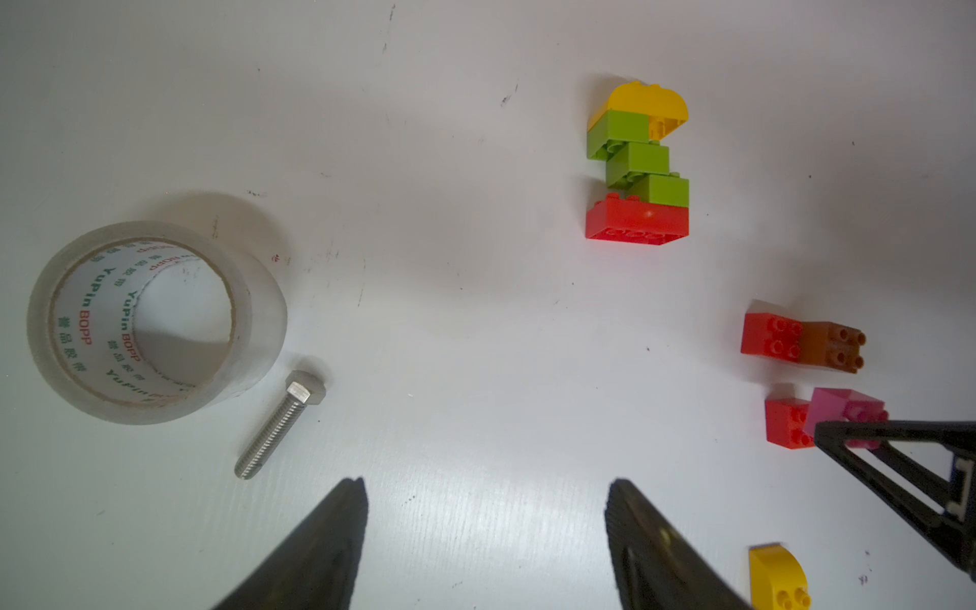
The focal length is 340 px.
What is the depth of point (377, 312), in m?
0.231
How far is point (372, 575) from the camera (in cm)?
22.2
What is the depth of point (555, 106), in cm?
26.3
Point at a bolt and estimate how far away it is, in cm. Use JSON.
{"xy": [303, 386], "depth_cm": 20.1}
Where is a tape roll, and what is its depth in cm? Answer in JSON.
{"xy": [89, 286], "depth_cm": 17.6}
